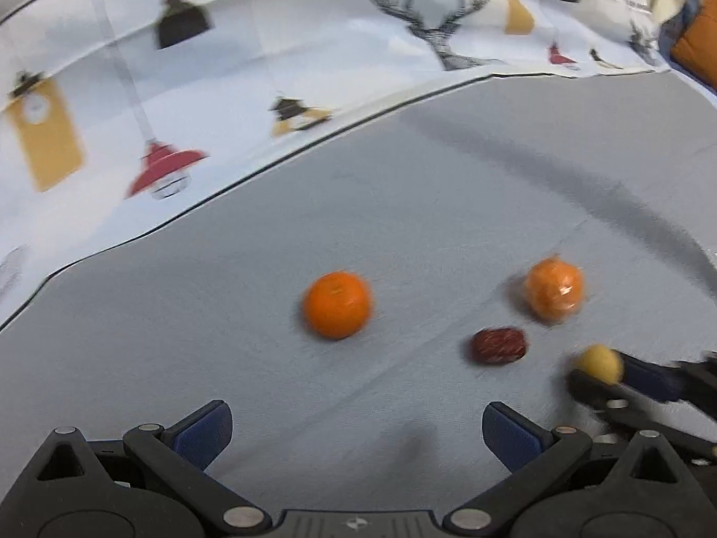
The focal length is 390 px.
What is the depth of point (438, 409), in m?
0.193
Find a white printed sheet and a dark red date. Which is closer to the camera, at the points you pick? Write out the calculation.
White printed sheet: pixel (215, 94), depth ≈ 32.5 cm
Dark red date: pixel (498, 346), depth ≈ 20.1 cm
Depths: 20.1 < 32.5
Closer: dark red date
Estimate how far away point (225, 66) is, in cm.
31.6
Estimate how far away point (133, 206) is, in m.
0.288
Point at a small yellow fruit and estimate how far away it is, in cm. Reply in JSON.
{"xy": [599, 364], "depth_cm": 17.7}
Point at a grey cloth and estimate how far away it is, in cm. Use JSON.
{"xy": [423, 198], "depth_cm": 27.8}
